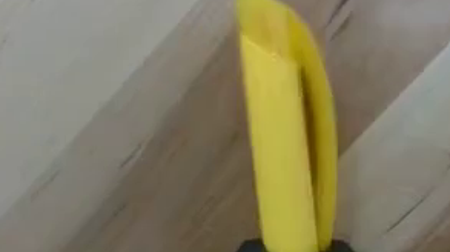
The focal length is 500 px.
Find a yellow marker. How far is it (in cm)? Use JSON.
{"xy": [283, 192], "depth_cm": 9.0}
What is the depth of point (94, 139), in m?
0.096
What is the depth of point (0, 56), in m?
0.093
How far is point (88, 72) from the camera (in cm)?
9.4
